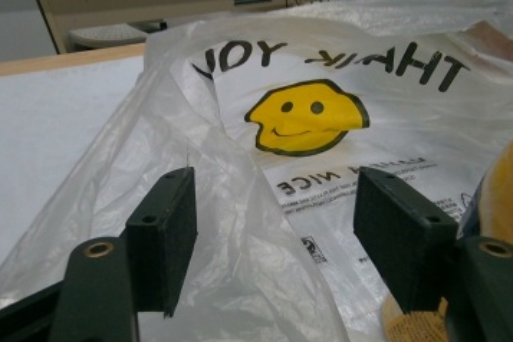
Q: To reach the bag at pixel 256,237, which vertical direction in the picture must the yellow smiley travel?
A: Down.
Q: Is the measured width of the yellow smiley below 4cm?
A: No.
